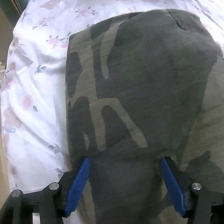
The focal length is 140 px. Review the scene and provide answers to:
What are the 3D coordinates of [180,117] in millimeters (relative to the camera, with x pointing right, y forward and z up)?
(57, 106, -4)

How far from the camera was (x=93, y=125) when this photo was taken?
0.124 metres

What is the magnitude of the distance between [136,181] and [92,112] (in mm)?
73

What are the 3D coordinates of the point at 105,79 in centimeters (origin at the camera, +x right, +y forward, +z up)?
(-0.7, 13.3, 3.1)

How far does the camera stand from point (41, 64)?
7.32 inches

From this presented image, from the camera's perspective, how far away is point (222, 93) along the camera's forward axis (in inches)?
3.76

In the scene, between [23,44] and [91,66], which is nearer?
[91,66]

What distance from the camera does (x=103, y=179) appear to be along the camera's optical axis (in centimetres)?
11.0

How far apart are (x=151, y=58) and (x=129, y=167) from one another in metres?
0.102

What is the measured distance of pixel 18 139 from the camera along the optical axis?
0.144 meters

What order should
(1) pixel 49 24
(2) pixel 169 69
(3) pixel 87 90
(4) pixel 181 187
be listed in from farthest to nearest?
(1) pixel 49 24, (3) pixel 87 90, (2) pixel 169 69, (4) pixel 181 187

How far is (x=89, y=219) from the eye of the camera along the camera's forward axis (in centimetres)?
10.4

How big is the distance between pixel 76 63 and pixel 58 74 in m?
0.046

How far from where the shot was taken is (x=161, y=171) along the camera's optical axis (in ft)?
0.311

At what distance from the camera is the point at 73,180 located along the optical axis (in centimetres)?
7.8

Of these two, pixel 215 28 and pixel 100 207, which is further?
pixel 215 28

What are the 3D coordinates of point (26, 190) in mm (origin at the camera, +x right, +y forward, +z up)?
(-104, 121, -88)

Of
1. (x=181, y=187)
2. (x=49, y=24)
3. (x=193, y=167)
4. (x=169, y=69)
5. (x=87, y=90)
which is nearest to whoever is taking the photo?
(x=181, y=187)

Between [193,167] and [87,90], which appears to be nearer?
[193,167]

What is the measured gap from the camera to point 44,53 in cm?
18.9

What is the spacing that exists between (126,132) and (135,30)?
11.1 cm

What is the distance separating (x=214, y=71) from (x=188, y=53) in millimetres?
31

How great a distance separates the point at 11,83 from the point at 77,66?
0.409 feet
